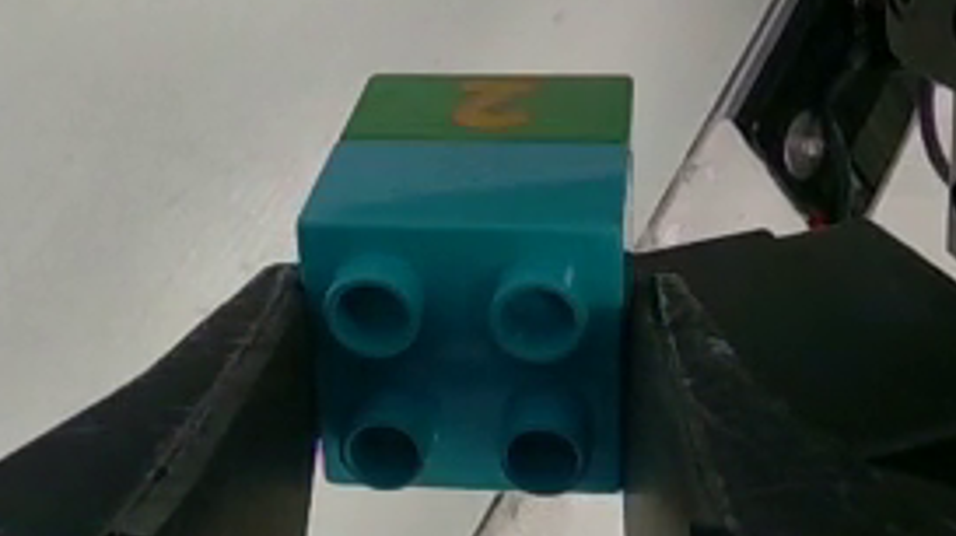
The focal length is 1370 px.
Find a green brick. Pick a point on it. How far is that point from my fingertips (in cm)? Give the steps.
Where the fingertips would meet: pixel (456, 305), depth ≈ 14.9 cm
Green brick: pixel (407, 106), depth ≈ 15.8 cm
Ahead = object depth - fingertip depth = 15.8 - 14.9 = 0.9 cm
Right of the fingertips ≈ -0.6 cm
Down from the fingertips ≈ -2.2 cm
Total distance = √(ahead² + right² + down²) = √(0.9² + (-0.6)² + (-2.2)²) = 2.5 cm
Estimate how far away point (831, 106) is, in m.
0.568
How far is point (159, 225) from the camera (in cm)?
36.7
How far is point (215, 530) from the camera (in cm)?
9.4
